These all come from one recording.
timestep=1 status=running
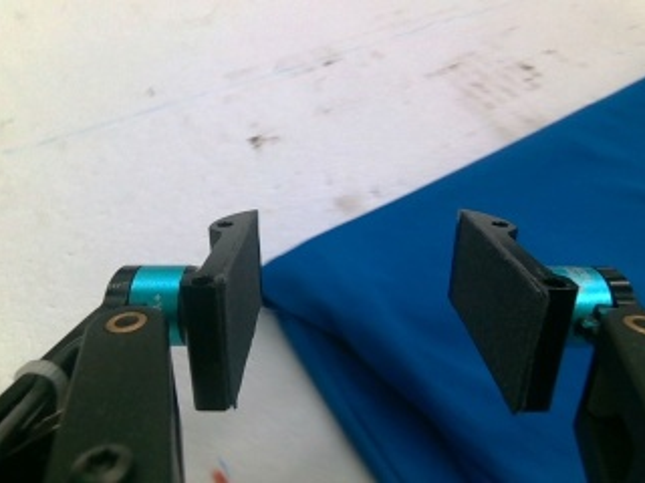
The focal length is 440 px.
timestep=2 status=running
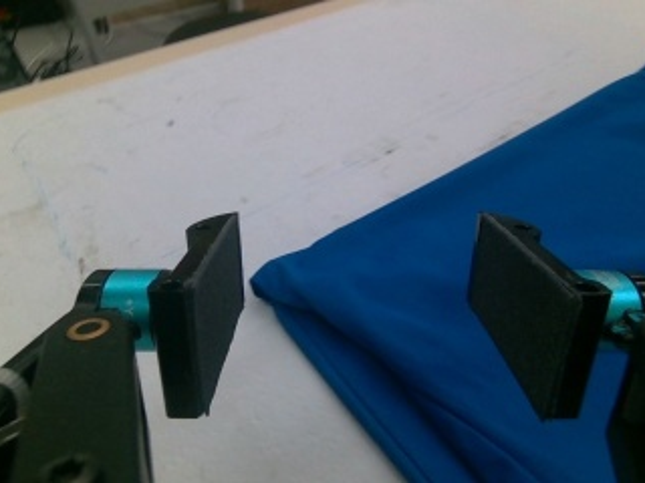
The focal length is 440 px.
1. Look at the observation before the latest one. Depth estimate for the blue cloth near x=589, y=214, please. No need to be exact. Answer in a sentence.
In camera coordinates, the blue cloth near x=589, y=214 has a depth of 20 centimetres.
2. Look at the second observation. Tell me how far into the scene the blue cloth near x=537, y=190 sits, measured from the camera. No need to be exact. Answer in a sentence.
The photo places the blue cloth near x=537, y=190 at a depth of 24 centimetres.
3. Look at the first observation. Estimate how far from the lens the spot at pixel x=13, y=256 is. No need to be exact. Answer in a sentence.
Measured from the camera, the spot at pixel x=13, y=256 is 15 centimetres away.
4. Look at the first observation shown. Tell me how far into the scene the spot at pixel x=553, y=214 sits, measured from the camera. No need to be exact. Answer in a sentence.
The range from the camera to the spot at pixel x=553, y=214 is 20 centimetres.
